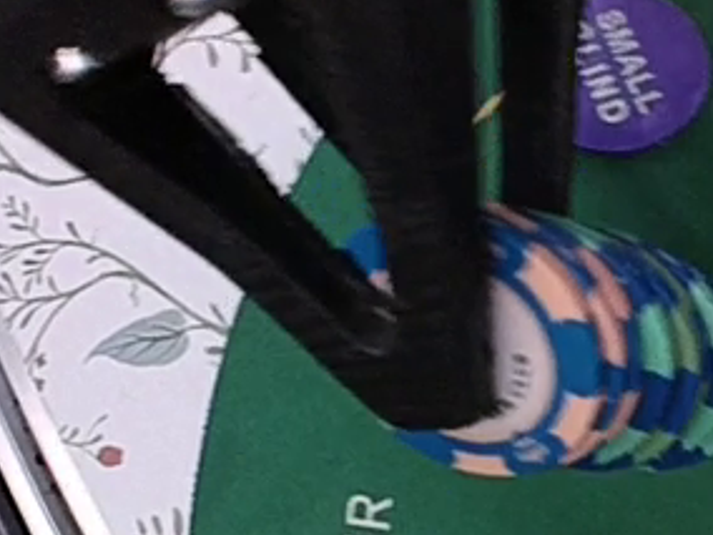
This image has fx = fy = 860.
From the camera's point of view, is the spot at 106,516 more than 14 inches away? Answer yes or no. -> no
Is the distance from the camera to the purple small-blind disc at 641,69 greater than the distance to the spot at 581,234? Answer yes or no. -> yes
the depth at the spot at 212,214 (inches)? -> 4.0
